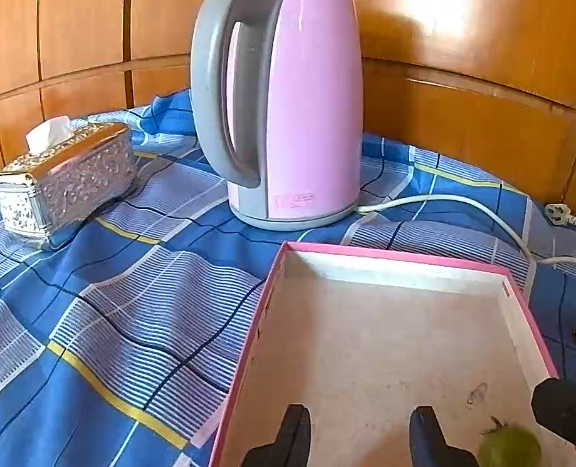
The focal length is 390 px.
Operator: What depth does the camera see the surface at x=126, y=25 at?
Robot: 627 mm
Operator: Along the viewing direction, how far away is the surface at x=399, y=196?
Robot: 447 mm
Operator: I'm wondering how far the surface at x=384, y=64 is from the surface at x=126, y=25.
Robot: 501 mm
Operator: What's the length of the vector from the surface at x=527, y=74 to the surface at x=399, y=196?
Robot: 239 mm
Operator: Work out how far the surface at x=289, y=436 is from the camera's viewpoint.
Robot: 90 mm
Operator: Which one's nearer, the surface at x=527, y=74 or the surface at x=280, y=361?
Robot: The surface at x=280, y=361
Operator: Find the distance between the surface at x=384, y=64 and the camera.
Robot: 479 mm
